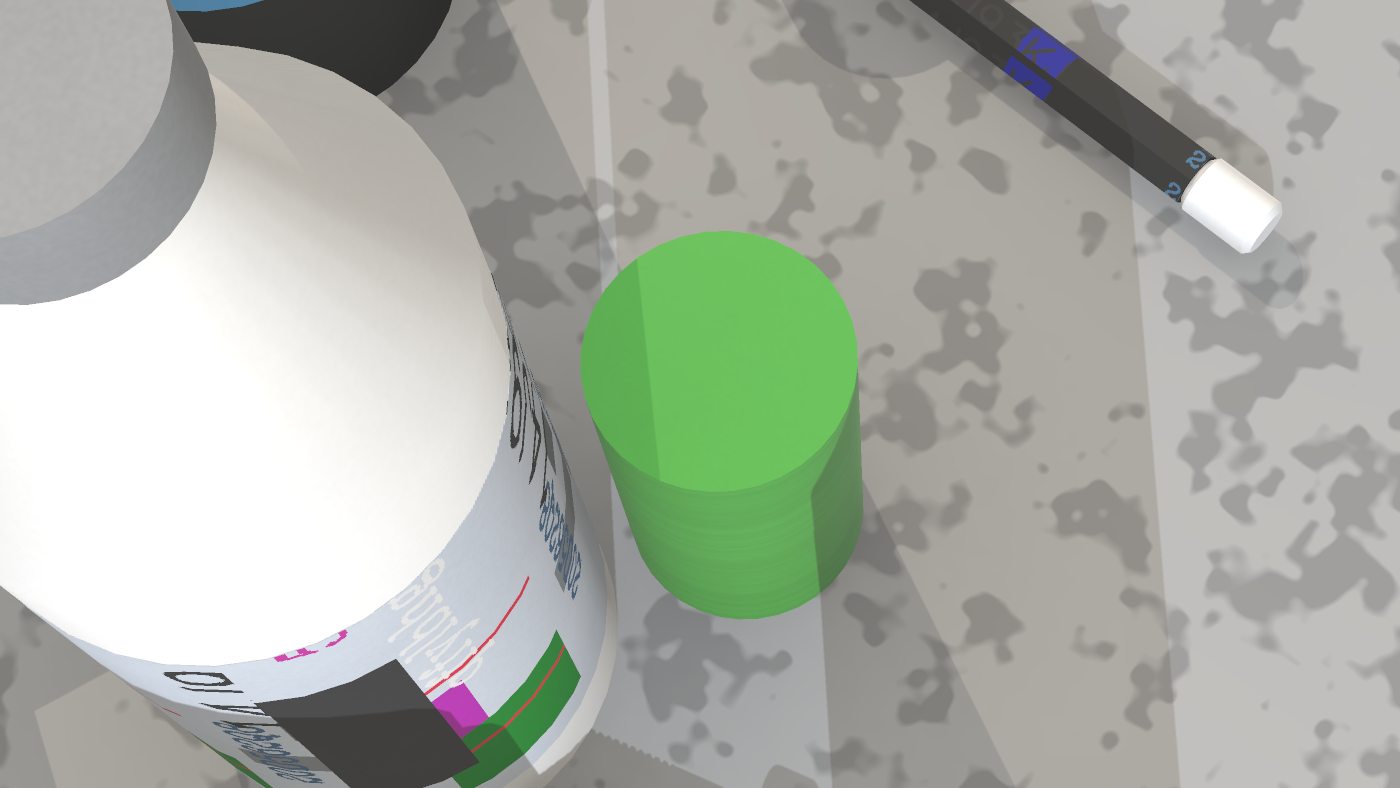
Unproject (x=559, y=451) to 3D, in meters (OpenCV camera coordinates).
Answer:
(-0.017, 0.007, 0.304)

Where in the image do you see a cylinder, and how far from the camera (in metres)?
(730, 420), 0.305 metres

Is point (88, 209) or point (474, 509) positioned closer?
point (88, 209)

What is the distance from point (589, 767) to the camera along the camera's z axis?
0.35 meters

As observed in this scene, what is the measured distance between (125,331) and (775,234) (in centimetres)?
18.3

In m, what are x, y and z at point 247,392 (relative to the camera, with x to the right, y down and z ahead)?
(-0.040, 0.000, 0.218)

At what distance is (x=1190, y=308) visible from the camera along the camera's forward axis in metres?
0.37

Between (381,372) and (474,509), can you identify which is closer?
(381,372)

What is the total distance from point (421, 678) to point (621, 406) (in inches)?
1.83

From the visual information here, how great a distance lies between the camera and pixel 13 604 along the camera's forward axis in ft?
1.21

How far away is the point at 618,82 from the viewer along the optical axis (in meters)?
0.39

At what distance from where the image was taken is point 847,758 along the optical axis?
1.157ft

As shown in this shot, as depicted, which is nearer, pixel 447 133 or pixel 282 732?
pixel 282 732

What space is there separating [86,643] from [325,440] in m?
0.04

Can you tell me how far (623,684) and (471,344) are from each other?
128mm

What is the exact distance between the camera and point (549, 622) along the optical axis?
30.7cm

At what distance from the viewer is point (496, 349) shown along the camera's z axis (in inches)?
9.88

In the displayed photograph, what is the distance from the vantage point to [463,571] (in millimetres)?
263
